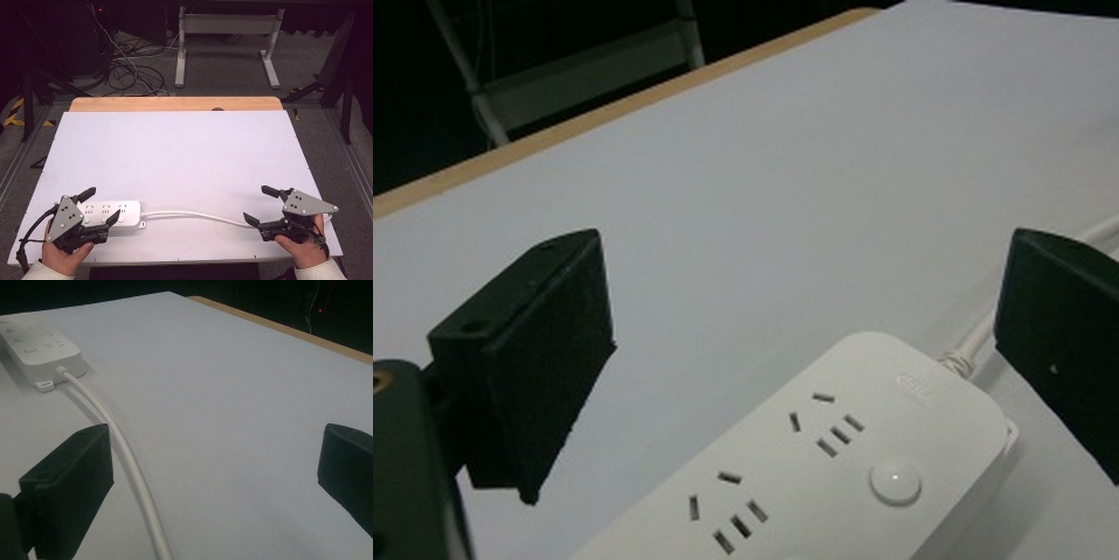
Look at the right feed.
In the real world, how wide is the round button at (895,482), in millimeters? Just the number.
14
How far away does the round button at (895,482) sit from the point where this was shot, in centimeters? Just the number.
14.8
